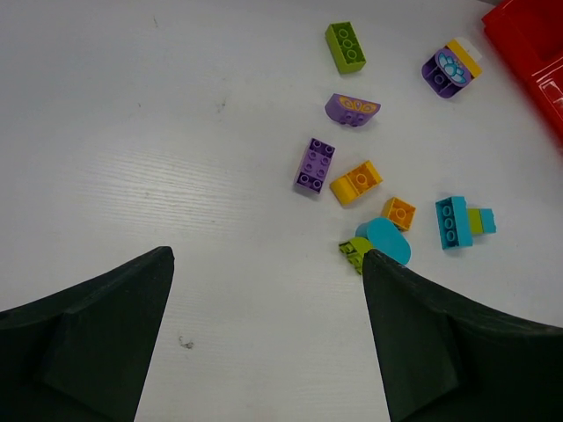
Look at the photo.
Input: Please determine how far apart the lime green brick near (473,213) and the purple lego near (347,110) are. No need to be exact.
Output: 8in.
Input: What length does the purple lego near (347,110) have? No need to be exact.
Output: 2in.
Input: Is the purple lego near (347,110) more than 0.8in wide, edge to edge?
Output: Yes.
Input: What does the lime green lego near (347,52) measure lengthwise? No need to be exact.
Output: 3in.
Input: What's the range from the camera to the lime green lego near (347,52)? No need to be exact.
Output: 18in.
